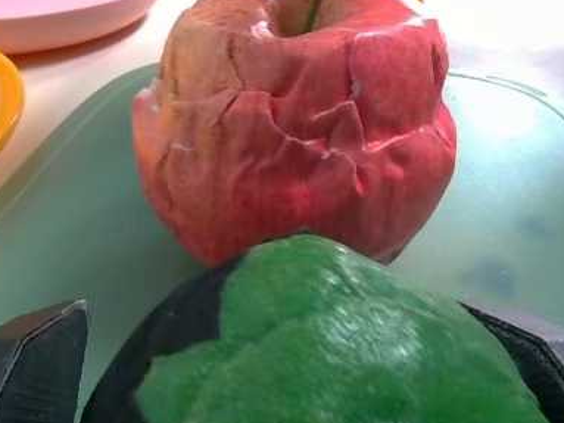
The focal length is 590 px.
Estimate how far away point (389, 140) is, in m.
0.113
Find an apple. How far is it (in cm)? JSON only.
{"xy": [292, 114], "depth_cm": 11.0}
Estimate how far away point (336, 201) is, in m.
0.113
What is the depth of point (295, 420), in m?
0.059
